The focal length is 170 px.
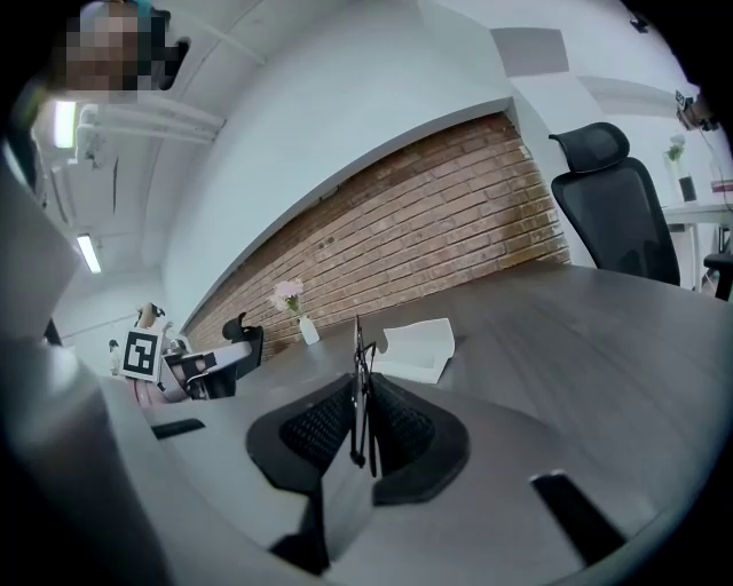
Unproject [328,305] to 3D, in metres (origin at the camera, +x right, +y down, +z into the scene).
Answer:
(-0.221, 0.094, 0.997)

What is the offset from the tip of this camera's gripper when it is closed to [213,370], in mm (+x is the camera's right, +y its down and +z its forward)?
(-201, 59, 71)

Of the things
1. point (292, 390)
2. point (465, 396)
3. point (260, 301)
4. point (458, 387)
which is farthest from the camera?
point (260, 301)

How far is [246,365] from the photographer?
3.237ft

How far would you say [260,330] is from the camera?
3.388ft

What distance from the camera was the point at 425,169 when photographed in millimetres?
663

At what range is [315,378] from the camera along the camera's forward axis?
0.397 m

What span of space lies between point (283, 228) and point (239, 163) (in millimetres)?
652

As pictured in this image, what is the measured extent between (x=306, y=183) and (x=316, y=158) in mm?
134

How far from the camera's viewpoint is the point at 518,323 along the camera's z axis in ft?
0.874

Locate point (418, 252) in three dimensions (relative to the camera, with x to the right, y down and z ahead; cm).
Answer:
(24.0, -16.6, 75.1)

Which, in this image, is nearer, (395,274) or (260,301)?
(395,274)

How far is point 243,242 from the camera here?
101.2cm

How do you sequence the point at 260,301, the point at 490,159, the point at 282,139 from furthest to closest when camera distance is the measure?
the point at 260,301, the point at 282,139, the point at 490,159

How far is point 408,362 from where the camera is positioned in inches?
12.07

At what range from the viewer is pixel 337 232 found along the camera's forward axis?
88.6 cm

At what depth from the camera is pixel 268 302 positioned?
3.983ft

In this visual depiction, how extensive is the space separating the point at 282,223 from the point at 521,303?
113.9 centimetres

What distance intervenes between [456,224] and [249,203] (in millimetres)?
1214

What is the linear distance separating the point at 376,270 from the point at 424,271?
0.760 feet

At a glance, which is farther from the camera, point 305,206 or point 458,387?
point 305,206

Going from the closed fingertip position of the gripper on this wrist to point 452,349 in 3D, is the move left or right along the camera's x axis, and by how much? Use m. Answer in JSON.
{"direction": "right", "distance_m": 0.162}

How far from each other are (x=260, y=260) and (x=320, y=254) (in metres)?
0.567

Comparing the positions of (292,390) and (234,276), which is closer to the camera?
(292,390)

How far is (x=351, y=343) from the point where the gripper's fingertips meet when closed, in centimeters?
46.9

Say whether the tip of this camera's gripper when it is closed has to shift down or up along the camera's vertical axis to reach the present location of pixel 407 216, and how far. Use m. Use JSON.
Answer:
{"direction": "up", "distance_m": 0.382}

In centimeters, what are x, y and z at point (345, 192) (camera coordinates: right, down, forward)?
(-10.6, -50.1, 82.5)
